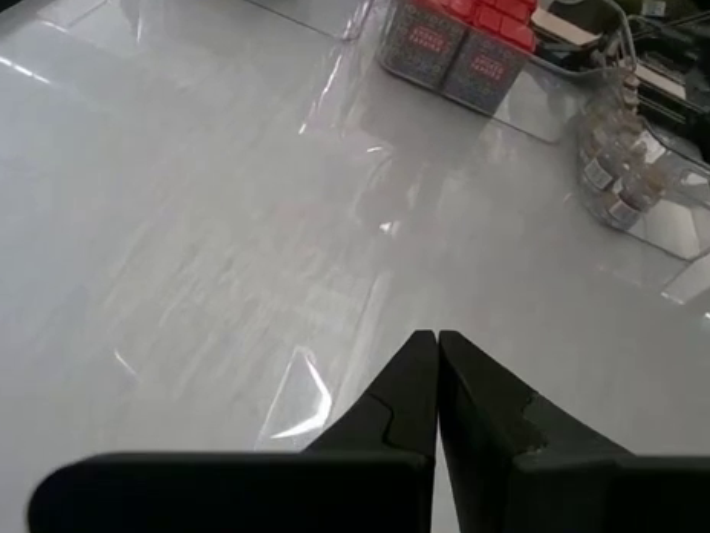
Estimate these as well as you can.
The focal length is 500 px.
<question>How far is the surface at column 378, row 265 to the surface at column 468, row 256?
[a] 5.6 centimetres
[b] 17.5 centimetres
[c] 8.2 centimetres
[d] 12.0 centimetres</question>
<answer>c</answer>
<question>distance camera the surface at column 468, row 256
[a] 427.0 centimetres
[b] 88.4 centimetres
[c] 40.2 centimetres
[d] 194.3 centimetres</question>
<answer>c</answer>
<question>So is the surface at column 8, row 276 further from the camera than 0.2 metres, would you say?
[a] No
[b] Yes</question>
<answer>b</answer>
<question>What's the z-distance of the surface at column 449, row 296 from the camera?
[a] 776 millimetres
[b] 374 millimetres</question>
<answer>b</answer>
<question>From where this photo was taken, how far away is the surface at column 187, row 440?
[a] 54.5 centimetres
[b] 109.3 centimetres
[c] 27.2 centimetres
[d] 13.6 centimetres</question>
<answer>c</answer>
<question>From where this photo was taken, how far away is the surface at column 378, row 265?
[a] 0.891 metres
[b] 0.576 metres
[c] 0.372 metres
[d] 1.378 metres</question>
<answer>c</answer>
